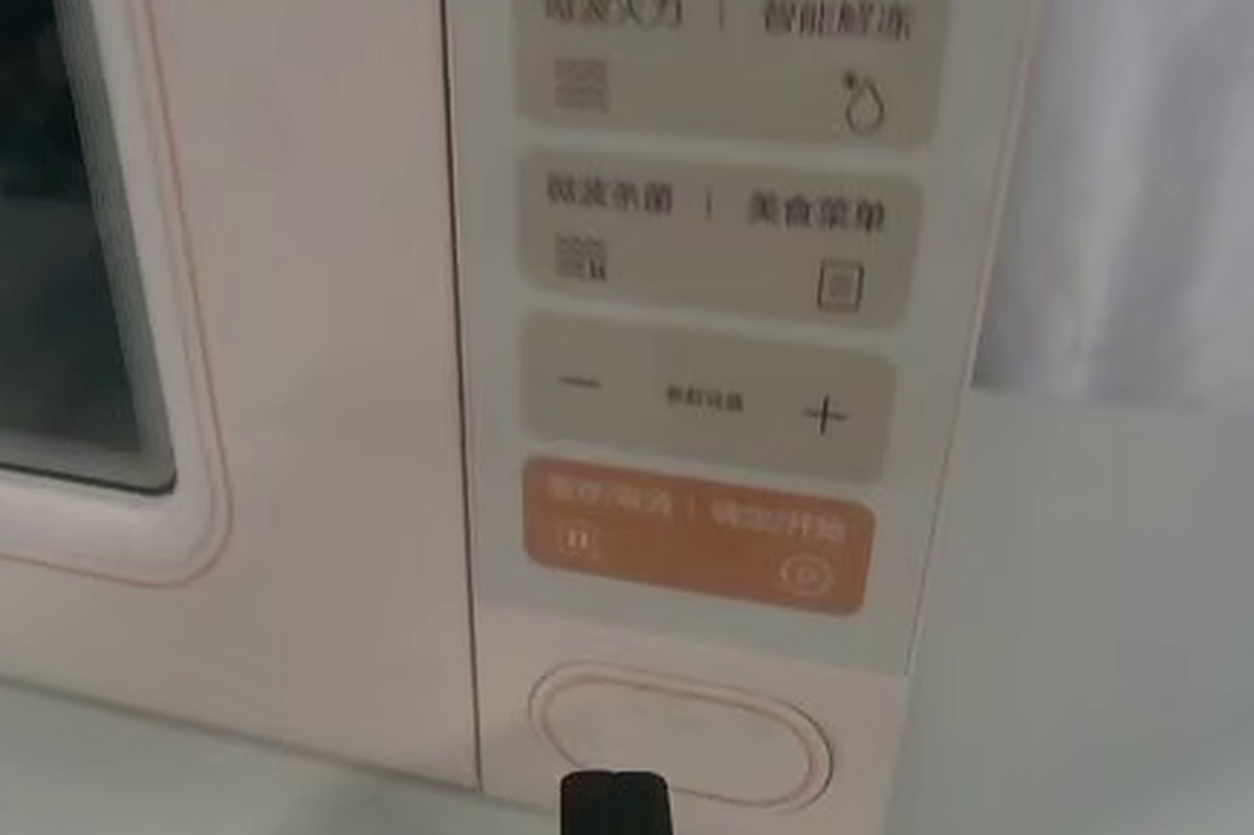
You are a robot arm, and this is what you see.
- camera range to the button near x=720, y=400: 17.5 cm
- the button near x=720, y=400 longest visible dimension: 5.7 cm
